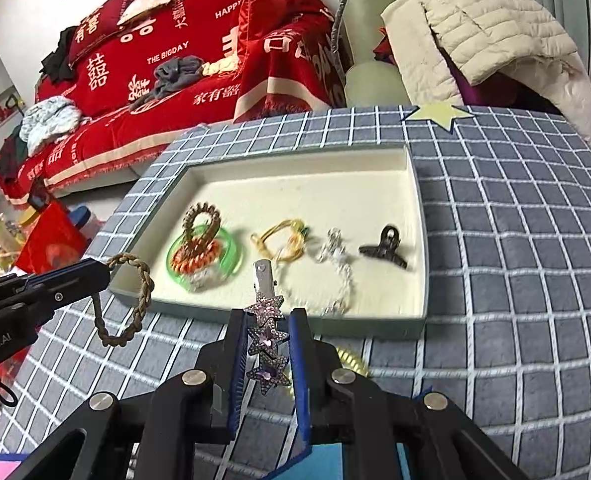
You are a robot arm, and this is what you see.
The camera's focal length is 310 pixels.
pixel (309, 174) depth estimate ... 36.8cm.
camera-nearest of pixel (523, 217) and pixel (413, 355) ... Pixel (413, 355).
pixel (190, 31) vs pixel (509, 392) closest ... Pixel (509, 392).
